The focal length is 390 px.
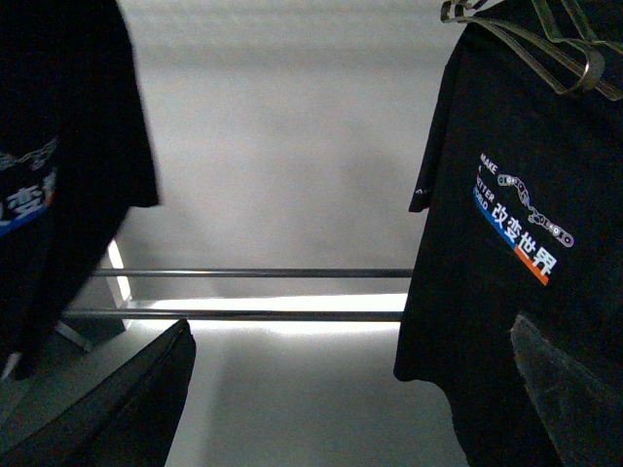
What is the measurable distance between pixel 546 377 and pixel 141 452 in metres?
0.09

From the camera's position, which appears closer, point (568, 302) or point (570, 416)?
point (570, 416)

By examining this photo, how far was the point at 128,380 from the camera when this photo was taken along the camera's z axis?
0.244 ft

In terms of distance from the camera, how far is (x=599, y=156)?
0.38m

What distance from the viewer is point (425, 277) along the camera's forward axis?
747 millimetres

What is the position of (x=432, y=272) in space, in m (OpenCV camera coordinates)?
(0.227, 0.065, 0.729)

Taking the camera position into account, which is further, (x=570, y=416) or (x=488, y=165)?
(x=488, y=165)

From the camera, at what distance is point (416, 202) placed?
2.531ft

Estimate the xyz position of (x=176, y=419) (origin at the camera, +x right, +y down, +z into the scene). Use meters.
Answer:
(-0.032, 0.042, 0.090)

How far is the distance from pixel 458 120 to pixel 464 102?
1.13 inches

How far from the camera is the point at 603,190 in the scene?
0.38 meters

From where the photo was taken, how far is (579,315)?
416 mm

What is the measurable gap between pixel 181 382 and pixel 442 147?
0.68 metres

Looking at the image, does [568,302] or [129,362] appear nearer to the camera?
[129,362]

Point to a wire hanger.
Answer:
(549, 27)

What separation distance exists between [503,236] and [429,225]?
0.18m

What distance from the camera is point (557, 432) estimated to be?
8.3 centimetres

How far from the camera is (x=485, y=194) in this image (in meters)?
0.58
